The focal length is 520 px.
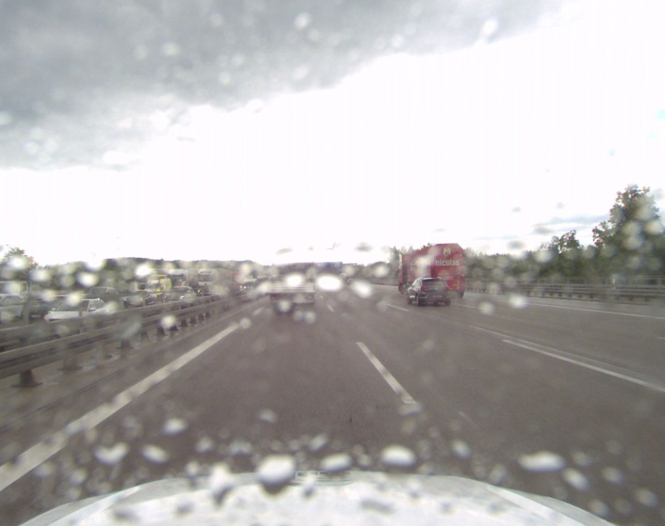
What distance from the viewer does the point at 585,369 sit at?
8.38 m

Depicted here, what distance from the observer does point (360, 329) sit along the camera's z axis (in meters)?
14.7

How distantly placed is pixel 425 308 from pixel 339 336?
41.6 feet

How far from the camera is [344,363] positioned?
9.09 metres

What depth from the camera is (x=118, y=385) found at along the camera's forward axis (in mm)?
7077

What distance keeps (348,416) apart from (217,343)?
22.5ft

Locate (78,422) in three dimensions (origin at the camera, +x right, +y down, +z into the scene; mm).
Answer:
(-2675, 1648, 5216)

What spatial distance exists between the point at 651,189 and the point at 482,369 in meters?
64.3

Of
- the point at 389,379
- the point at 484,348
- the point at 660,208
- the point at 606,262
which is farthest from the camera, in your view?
the point at 660,208

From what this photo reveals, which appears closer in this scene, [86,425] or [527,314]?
[86,425]

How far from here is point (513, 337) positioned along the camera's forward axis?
12.7m

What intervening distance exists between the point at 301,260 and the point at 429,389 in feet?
56.0

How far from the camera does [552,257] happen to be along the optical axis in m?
70.5

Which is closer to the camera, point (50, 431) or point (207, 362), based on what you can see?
point (50, 431)

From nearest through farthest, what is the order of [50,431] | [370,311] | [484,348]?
[50,431]
[484,348]
[370,311]

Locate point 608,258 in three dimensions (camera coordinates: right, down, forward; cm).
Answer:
(2424, -29, 4758)

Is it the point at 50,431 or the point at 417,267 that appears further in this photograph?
the point at 417,267

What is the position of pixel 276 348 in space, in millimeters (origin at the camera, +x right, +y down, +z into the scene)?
(-1247, 1815, 11027)

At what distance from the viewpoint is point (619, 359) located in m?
9.27

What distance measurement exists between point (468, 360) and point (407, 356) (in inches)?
43.9

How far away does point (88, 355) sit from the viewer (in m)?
9.46

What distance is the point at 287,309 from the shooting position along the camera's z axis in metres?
20.9

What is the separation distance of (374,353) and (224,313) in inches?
491
